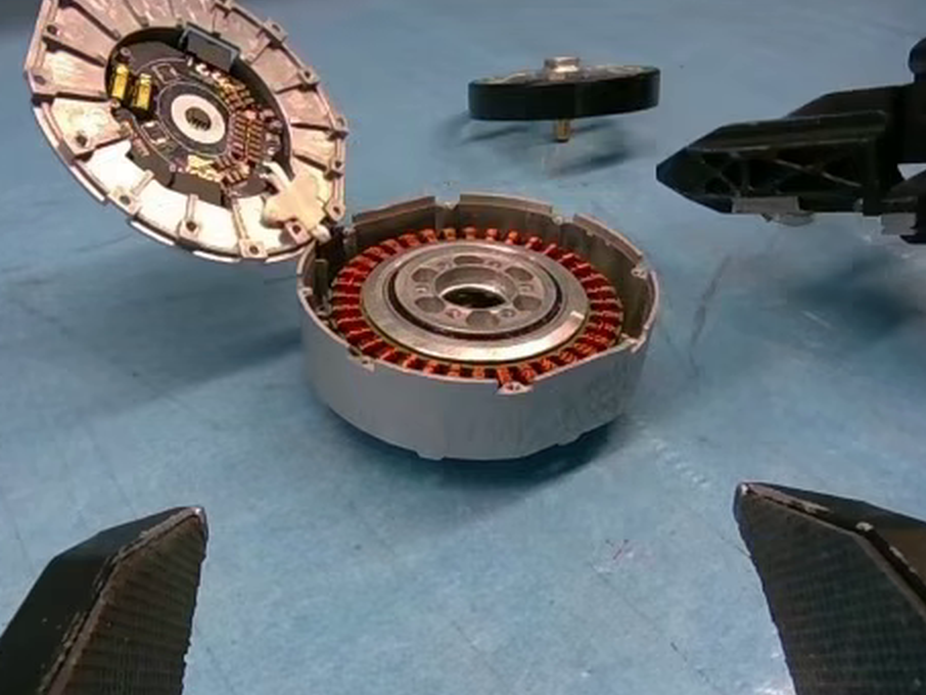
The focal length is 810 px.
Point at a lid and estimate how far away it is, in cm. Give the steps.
Position in the image: (174, 101)
Edge pixels: (39, 17), (342, 215)
Size in the image = √((342 - 39)² + (215 - 17)²) = 362 px
Physical size ≈ 9.0 cm
Distance = focal length · physical size / size in the image = 810 · 9.0 / 362 = 20.1 cm
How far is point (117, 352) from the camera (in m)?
0.24
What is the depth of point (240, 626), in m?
0.17
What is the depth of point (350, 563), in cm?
18.4
